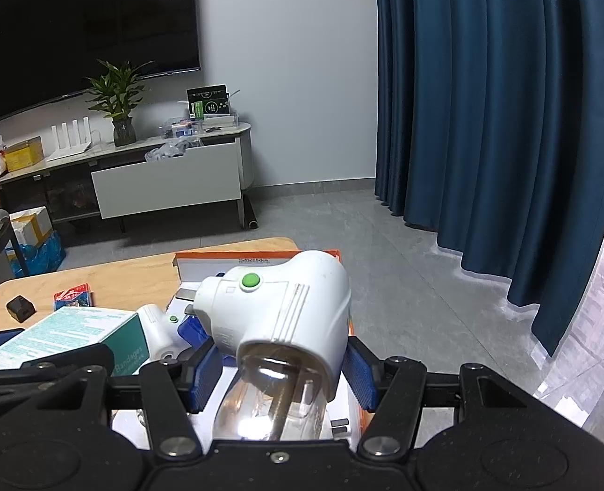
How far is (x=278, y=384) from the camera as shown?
0.330 feet

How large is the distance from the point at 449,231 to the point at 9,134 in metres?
2.23

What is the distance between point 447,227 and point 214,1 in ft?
4.86

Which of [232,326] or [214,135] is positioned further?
[214,135]

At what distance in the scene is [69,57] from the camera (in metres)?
1.23

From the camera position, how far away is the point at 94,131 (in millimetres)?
1465

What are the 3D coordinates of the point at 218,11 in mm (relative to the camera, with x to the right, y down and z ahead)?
(-380, -1140, 1378)

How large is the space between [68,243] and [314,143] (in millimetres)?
1380

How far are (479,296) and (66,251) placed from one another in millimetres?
1759

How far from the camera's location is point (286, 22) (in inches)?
57.48

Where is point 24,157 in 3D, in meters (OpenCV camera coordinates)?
(-1.339, -0.453, 1.265)

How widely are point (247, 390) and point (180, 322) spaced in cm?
26.2

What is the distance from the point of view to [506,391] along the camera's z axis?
7.2 cm

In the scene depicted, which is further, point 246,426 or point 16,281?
point 16,281

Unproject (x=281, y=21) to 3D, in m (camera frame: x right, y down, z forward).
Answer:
(-0.084, -1.101, 1.454)

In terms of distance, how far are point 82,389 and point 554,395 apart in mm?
989

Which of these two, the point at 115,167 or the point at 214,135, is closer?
the point at 115,167

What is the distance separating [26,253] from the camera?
41.62 inches

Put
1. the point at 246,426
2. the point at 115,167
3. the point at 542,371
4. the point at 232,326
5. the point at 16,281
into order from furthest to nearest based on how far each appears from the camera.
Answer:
the point at 115,167
the point at 542,371
the point at 16,281
the point at 232,326
the point at 246,426

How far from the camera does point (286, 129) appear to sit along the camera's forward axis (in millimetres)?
1735

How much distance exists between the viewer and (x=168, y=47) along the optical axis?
135.8cm

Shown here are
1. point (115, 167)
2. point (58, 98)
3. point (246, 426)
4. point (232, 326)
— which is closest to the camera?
point (246, 426)

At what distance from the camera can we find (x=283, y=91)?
5.359ft
